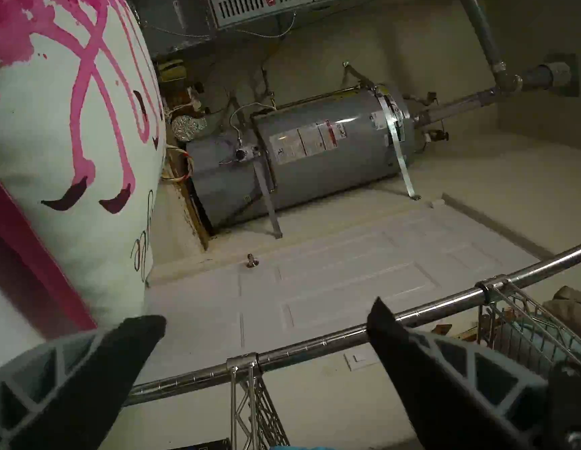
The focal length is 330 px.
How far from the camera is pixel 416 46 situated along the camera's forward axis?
2.41 meters

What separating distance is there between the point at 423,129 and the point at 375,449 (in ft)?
7.10

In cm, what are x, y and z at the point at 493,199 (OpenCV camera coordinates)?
(109.9, -14.2, 172.8)

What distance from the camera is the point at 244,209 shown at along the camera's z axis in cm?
208.3

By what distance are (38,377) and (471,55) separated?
3186 mm

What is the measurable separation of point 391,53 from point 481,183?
1198 mm

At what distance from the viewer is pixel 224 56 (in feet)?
7.11

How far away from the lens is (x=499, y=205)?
5.455 feet

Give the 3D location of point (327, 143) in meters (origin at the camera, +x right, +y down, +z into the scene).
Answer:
(0.233, -0.504, 2.007)

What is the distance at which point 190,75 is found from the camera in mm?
2122

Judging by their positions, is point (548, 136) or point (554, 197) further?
point (548, 136)

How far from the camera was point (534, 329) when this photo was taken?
0.39 m

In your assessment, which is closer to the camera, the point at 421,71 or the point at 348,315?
the point at 348,315

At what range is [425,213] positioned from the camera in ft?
6.08

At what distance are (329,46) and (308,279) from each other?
1734mm

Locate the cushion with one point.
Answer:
(25, 95)

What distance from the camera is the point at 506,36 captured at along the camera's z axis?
7.555 feet

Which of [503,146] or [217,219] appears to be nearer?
[217,219]
